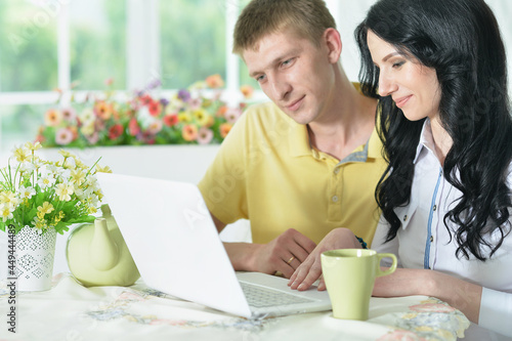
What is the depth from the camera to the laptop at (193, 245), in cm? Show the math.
Edges: (98, 173), (330, 308)
Real size parallel to the image plane ≈ 44.4 cm
Apparent size = √((330 - 98)² + (308 - 173)²) = 268 px
Focal length ≈ 1120 px
Distance from the camera = focal length × real size / apparent size = 1120 × 44.4 / 268 = 185.6 cm
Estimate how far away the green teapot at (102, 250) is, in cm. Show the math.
Edges: (101, 206), (136, 281)
Real size parallel to the image plane ≈ 15.1 cm
Apparent size = √((136 - 101)² + (281 - 206)²) = 83 px
Distance from the camera = focal length × real size / apparent size = 1120 × 15.1 / 83 = 203.8 cm
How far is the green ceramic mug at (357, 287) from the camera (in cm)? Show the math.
Edges: (321, 267), (397, 267)
Real size parallel to the image plane ≈ 12.1 cm
Apparent size = 397 - 321 = 76 px
Distance from the camera = focal length × real size / apparent size = 1120 × 12.1 / 76 = 178.3 cm
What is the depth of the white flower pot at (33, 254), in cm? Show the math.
Edges: (34, 228), (34, 291)
Real size parallel to the image plane ≈ 11.5 cm
Apparent size = 291 - 228 = 63 px
Distance from the camera = focal length × real size / apparent size = 1120 × 11.5 / 63 = 204.4 cm
